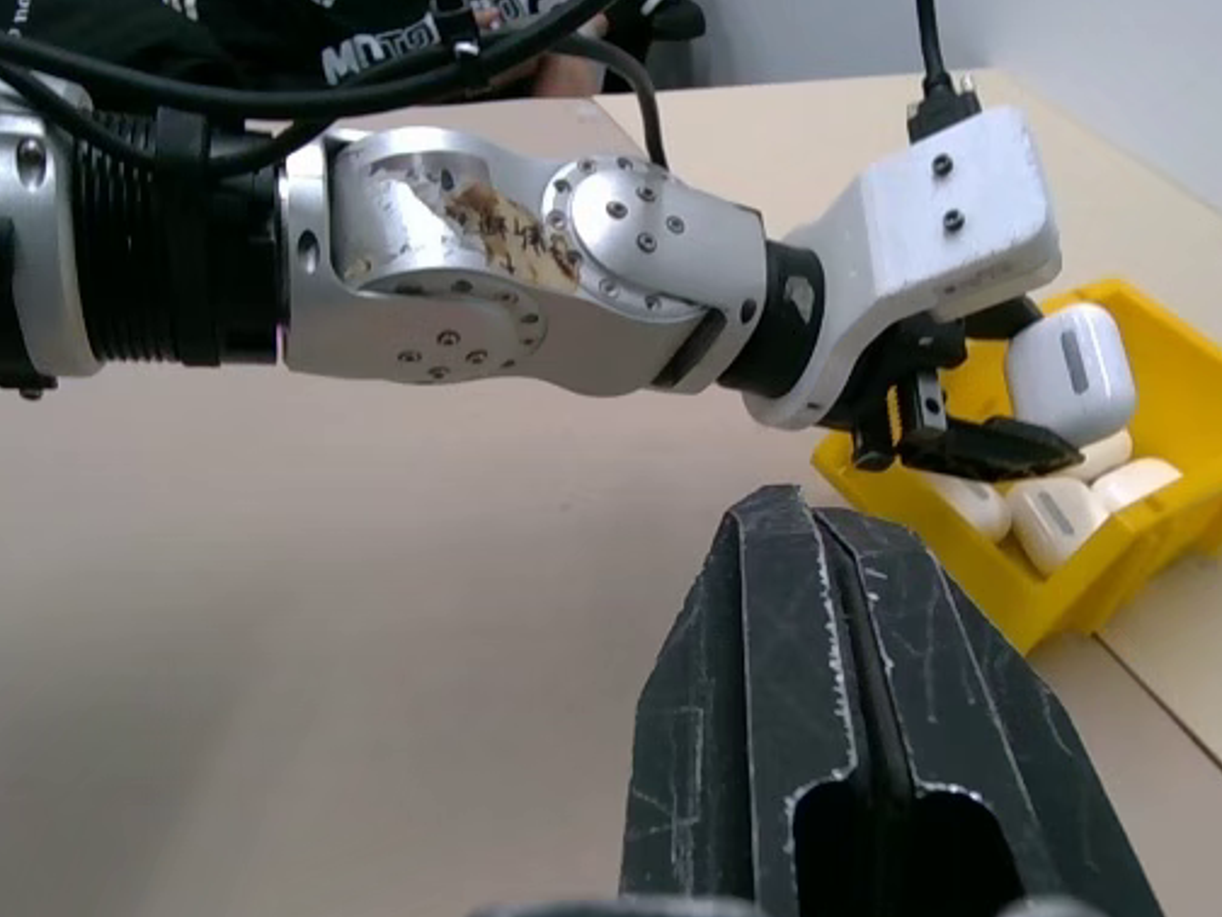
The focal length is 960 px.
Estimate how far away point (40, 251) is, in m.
0.207
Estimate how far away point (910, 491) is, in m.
0.367
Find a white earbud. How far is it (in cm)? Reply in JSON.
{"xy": [1068, 365], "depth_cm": 32.5}
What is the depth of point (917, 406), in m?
0.296
